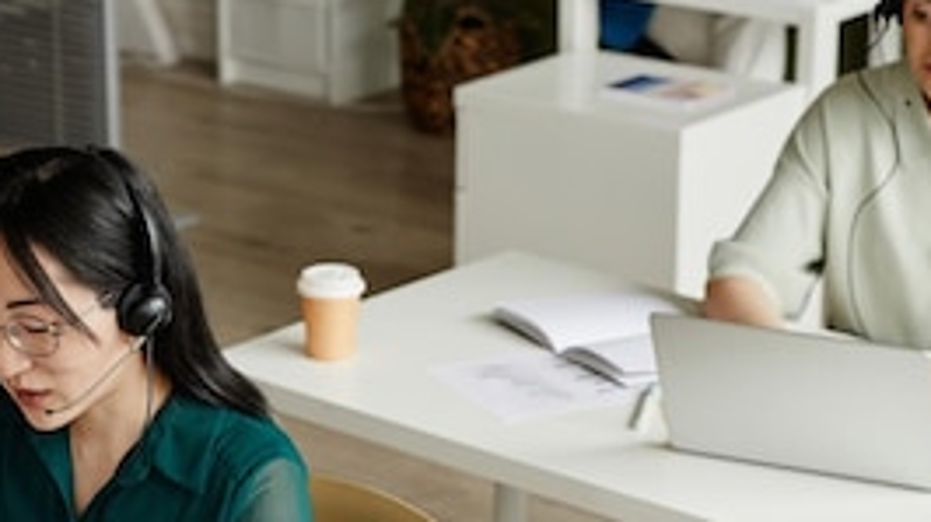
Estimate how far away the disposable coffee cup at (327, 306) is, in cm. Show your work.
Opposite edges: (331, 262), (331, 362)
Actual span ≈ 12.1 cm
Span in the image = 362 - 262 = 100 px
Focal length ≈ 2920 px
Depth = focal length · actual span / span in the image = 2920 · 12.1 / 100 = 353.3 cm
